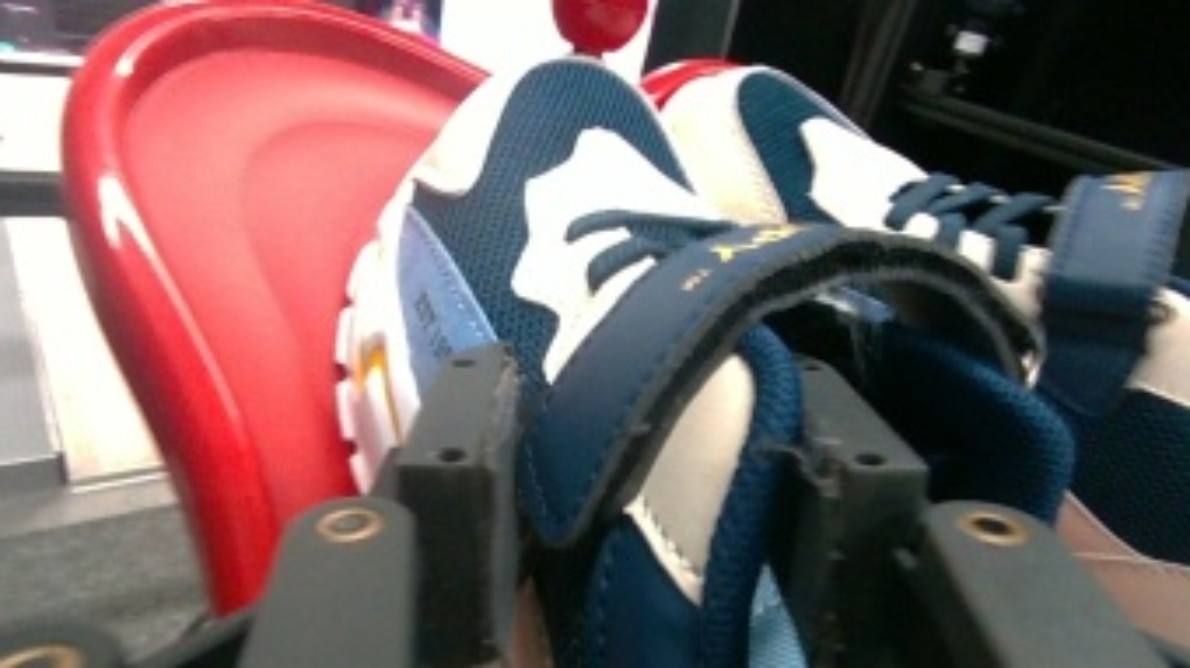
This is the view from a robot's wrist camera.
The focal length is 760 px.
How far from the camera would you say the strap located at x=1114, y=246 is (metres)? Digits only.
0.163
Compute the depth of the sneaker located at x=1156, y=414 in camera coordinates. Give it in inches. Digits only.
6.6
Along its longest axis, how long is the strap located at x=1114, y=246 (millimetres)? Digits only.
56
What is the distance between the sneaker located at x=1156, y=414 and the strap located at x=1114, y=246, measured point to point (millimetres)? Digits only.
39
